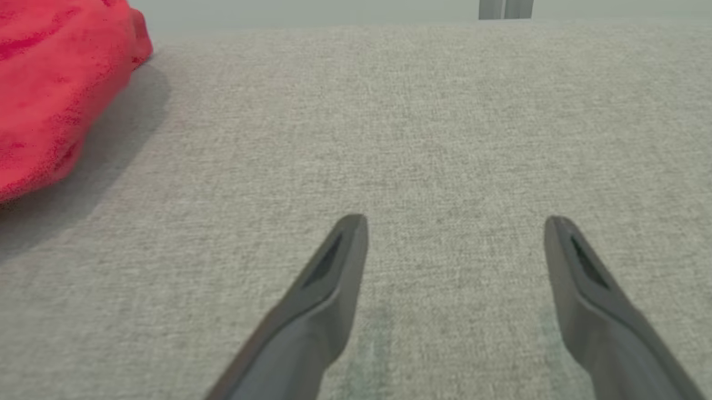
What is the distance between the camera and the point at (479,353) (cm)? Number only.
10.8

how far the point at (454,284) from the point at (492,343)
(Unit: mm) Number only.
21

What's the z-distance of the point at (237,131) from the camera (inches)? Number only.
7.7

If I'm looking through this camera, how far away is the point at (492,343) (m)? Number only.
0.109

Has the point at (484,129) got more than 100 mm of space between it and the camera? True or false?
true

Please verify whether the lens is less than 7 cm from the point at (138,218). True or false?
false

